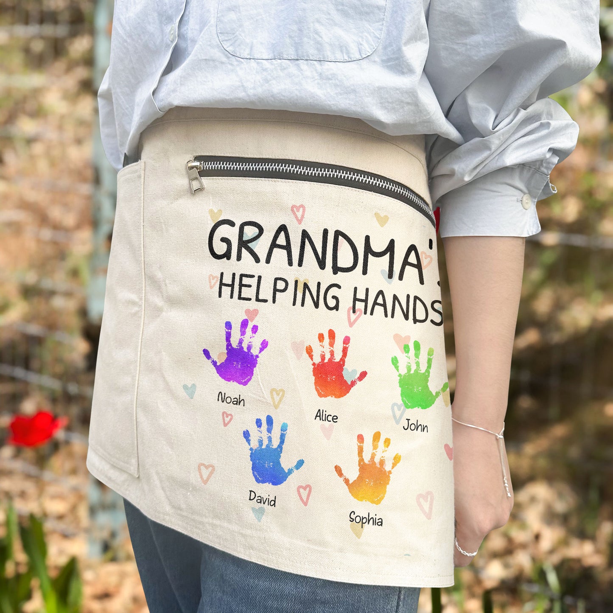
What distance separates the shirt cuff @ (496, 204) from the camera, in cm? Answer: 86.4
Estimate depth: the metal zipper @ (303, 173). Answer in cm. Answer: 80.7
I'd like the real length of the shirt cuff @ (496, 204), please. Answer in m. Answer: 0.113
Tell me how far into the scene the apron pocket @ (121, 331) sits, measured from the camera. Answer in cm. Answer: 90.4
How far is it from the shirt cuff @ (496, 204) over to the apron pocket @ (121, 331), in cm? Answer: 37.9
